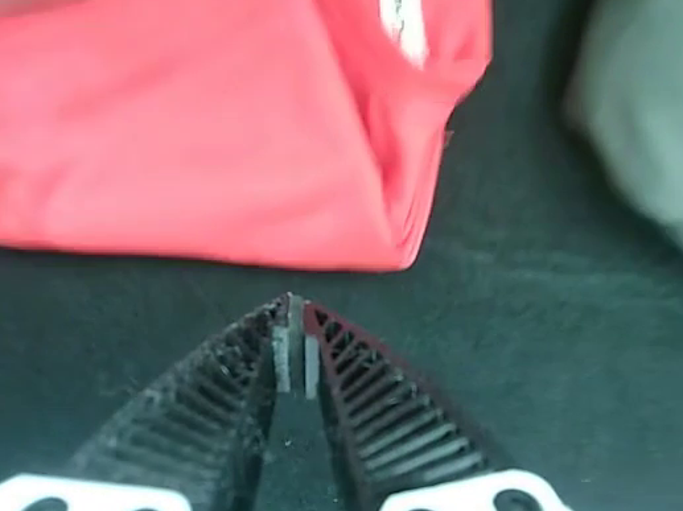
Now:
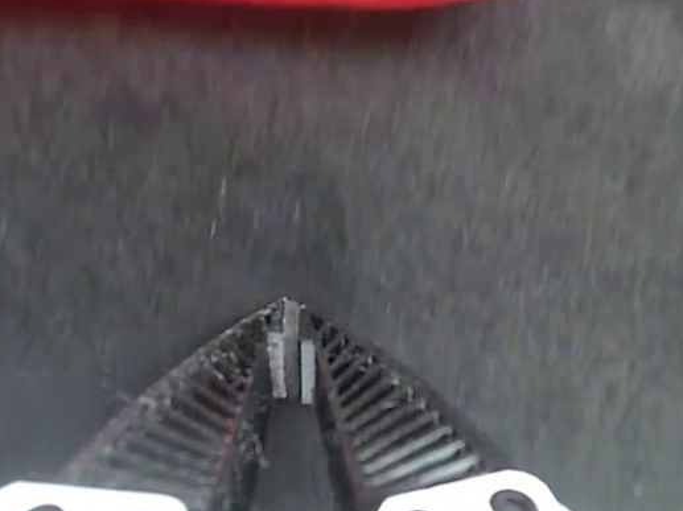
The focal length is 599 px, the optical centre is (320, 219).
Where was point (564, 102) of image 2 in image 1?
[437, 291]
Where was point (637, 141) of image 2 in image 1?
[478, 312]
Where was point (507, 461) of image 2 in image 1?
on the gripper
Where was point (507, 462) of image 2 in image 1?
on the gripper
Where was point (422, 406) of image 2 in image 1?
on the gripper
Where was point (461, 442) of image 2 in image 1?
on the gripper
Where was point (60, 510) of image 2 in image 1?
on the gripper
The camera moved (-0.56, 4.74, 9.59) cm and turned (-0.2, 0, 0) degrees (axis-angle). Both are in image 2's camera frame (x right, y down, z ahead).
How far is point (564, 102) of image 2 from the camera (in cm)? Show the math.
Same point in image 1: (437, 291)
Lens distortion: small
Corrected for the turn = (437, 291) rotated by (0.2, 0, 0) degrees = (437, 289)
Disparity in y = 289 - 102 = 187 px
Pixels from centre = 289 - 219 = 70 px
Depth = (focal length * move down - pixels from centre * move ahead) / disparity = (599 * 4.74 - 70 * 9.59) / 187 = (2839.26 - 671.3) / 187 = 2167.96 / 187 = 11.6 cm
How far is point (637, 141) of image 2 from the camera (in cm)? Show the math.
Same point in image 1: (478, 312)
Lens distortion: small
Corrected for the turn = (478, 312) rotated by (0.2, 0, 0) degrees = (478, 310)
Disparity in y = 310 - 141 = 169 px
Pixels from centre = 310 - 219 = 91 px
Depth = (focal length * move down - pixels from centre * move ahead) / disparity = (599 * 4.74 - 91 * 9.59) / 169 = (2839.26 - 872.69) / 169 = 1966.57 / 169 = 11.6 cm
